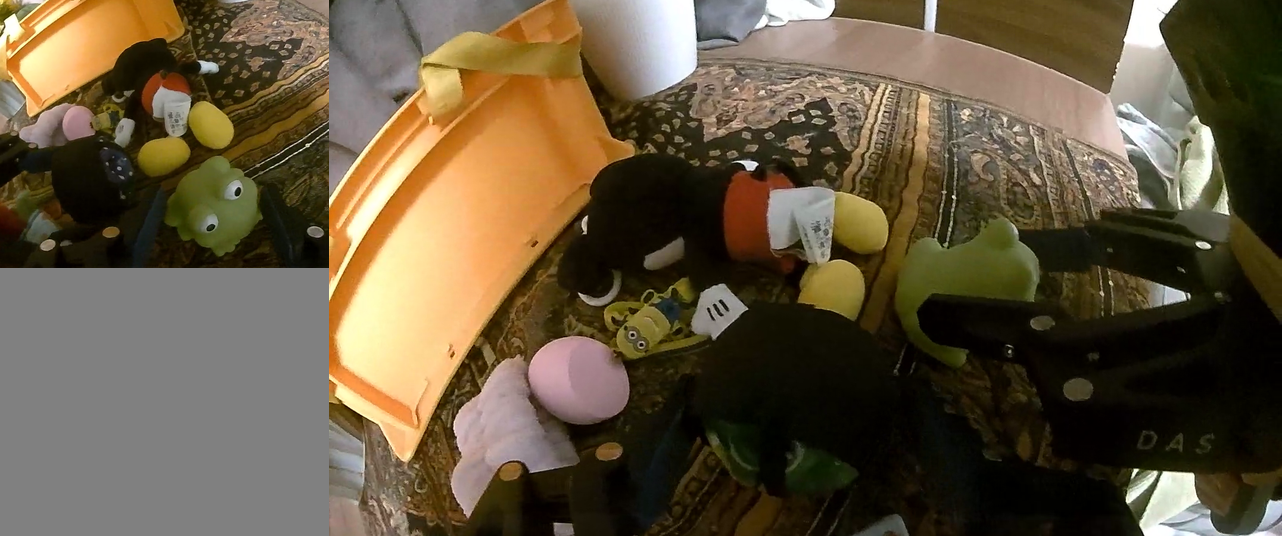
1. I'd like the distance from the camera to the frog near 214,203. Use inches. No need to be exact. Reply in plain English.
4 inches from the camera.
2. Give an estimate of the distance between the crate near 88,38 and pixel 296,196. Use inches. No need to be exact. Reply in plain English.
It's about 12 inches.
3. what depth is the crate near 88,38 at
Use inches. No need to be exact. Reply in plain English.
I'd estimate 11 inches.
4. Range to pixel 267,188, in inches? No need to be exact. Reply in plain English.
I'd estimate 4 inches.
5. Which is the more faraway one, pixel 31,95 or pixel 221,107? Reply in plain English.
I'd go with pixel 31,95.
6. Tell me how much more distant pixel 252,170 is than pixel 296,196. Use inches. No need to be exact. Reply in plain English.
That's about 1 inch.
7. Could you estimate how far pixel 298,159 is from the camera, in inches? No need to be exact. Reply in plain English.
Approximately 5 inches.
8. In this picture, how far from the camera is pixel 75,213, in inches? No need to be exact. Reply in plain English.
I'd say 5 inches.
